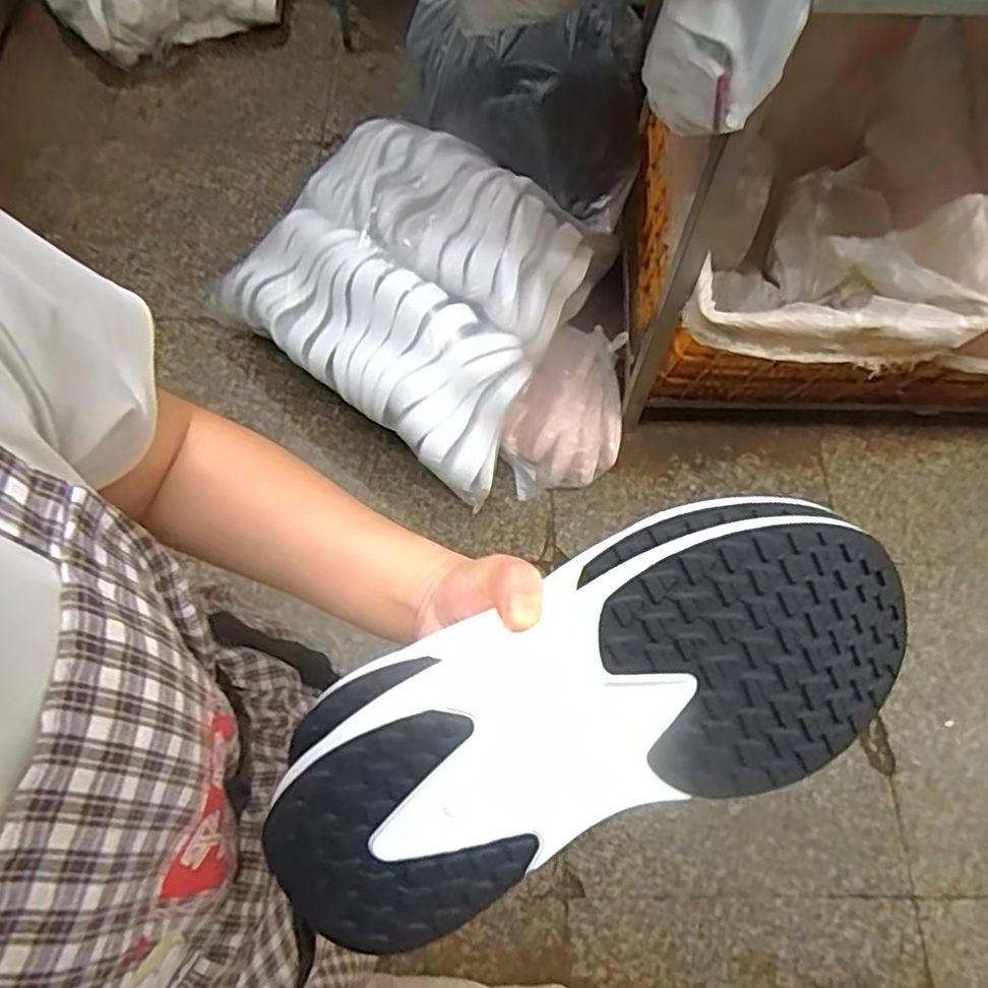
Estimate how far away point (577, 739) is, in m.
0.257
